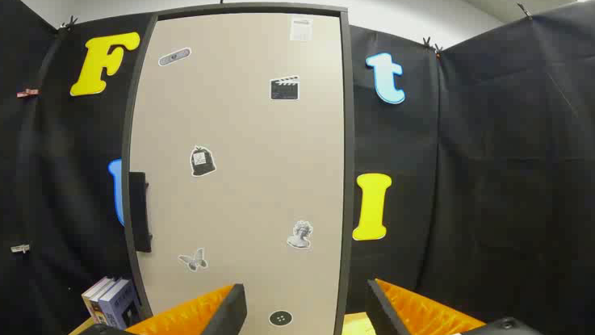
Query: farther from camera: the surface at (433, 65) or the surface at (304, 98)?
Result: surface at (433, 65)
Query: Which lies at a shorter distance from the camera: the surface at (194, 245) or the surface at (441, 183)?
Result: surface at (194, 245)
Query: I'm trying to tell which is farther from the camera, the surface at (462, 51) or the surface at (230, 38).
Result: surface at (462, 51)
Query: how far the surface at (433, 65) from the surface at (462, 51)
(Unit: cm) Number only.
Result: 17.6
Query: What distance separates the surface at (274, 106) from the camera (cm)? Number only.
Result: 41.4
Query: In three-dimensional space, how far apart are the surface at (304, 98) and the surface at (194, 245) (cm)? Number only.
Result: 33.4
